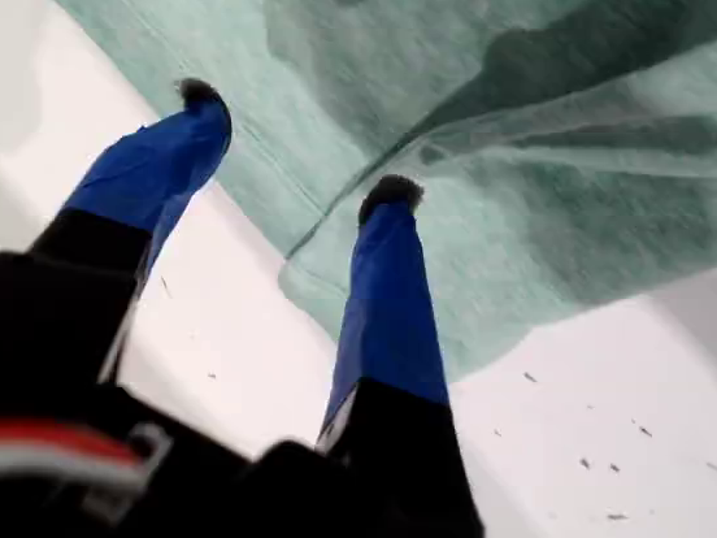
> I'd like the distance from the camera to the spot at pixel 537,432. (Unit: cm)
24.5 centimetres
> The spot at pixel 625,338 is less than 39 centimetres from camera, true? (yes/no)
yes
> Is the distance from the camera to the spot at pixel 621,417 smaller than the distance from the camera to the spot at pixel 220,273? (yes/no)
yes
